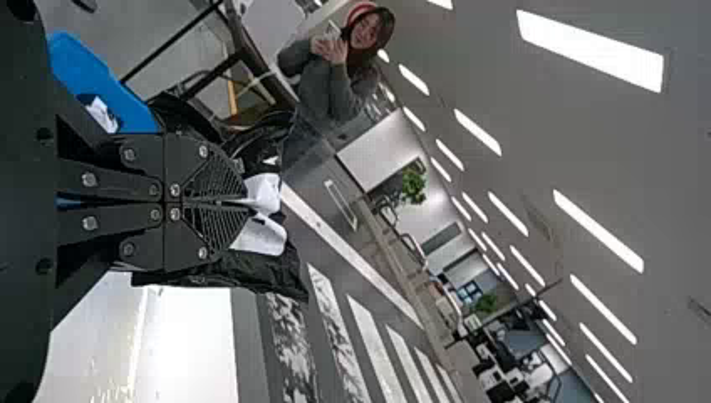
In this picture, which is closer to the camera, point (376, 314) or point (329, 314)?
point (329, 314)

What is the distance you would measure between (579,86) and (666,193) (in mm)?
1011

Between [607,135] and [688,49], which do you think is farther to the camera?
[607,135]

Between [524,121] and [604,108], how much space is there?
1.218 metres

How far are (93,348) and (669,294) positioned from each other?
4.370m

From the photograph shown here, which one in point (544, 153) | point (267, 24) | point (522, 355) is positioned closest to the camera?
point (267, 24)

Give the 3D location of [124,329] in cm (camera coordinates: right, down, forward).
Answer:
(-27.2, 15.0, 41.7)

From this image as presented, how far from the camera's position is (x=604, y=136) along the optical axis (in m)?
2.892

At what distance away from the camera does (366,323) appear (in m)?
3.930

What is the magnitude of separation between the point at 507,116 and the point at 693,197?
2.082 m

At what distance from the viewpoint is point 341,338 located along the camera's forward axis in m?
3.074

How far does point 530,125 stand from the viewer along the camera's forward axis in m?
3.827

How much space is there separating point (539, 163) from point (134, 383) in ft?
14.662

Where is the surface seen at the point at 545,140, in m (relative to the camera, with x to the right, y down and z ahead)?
(1.910, -0.617, 3.736)

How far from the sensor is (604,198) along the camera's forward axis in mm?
3411

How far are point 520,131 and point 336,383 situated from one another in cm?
326.3

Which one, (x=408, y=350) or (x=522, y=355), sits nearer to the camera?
(x=408, y=350)

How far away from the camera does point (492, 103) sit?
430.9 cm

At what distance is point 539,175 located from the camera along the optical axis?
433.8cm

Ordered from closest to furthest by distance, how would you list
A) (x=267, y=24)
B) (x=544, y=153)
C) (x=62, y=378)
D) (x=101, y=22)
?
(x=62, y=378) → (x=267, y=24) → (x=101, y=22) → (x=544, y=153)

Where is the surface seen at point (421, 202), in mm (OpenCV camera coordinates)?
(1425, 53, 8502)

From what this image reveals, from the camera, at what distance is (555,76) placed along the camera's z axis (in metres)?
2.989

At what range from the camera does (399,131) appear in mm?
8222
